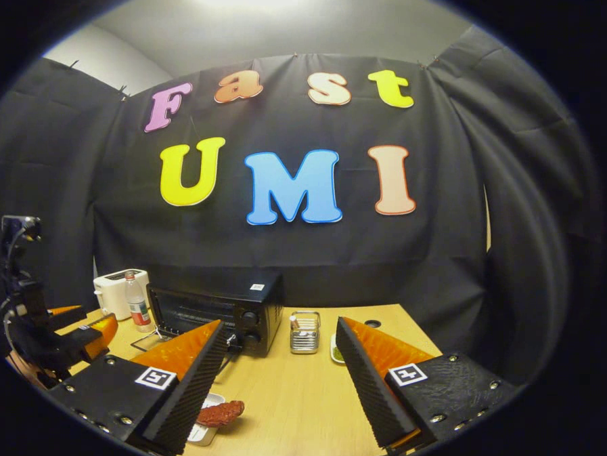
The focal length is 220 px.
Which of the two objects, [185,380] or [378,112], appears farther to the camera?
[378,112]

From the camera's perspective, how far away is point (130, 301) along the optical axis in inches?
17.58

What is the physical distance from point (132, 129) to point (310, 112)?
3.193 feet

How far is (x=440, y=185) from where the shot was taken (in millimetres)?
718

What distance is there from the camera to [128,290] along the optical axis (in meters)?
0.448

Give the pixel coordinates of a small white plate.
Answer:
(202, 432)

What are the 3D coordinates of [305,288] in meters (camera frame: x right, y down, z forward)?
(0.011, 0.246, 0.748)

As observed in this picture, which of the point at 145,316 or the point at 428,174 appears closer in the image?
the point at 145,316

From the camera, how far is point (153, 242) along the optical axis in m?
0.792

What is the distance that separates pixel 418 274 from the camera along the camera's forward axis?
28.37 inches

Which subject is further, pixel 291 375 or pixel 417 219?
pixel 417 219

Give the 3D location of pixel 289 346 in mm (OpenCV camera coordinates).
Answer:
(-29, 351, 490)

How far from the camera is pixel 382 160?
74.1cm

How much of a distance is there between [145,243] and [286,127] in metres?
0.840

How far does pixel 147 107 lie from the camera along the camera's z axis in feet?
2.582

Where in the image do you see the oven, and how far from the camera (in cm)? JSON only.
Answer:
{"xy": [218, 312], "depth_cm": 53.7}

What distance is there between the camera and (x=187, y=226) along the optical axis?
0.780 m

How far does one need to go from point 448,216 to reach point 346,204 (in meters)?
0.424

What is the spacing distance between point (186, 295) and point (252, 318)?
0.170 meters
